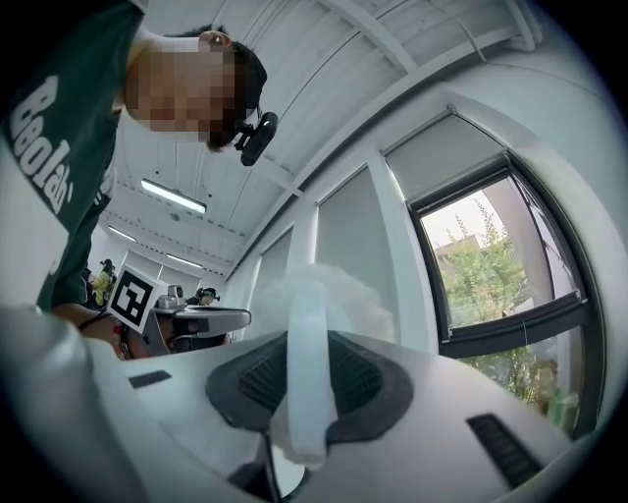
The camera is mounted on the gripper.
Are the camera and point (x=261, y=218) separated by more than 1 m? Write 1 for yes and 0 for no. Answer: 1
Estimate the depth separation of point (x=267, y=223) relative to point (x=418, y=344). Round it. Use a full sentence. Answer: The depth of point (x=267, y=223) minus the depth of point (x=418, y=344) comes out to 1.9 m.
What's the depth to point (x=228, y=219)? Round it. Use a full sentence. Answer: The distance from the camera to point (x=228, y=219) is 2.5 m.
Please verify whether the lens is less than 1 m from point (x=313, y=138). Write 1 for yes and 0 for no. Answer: 0
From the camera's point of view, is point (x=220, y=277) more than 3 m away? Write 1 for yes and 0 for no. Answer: 1
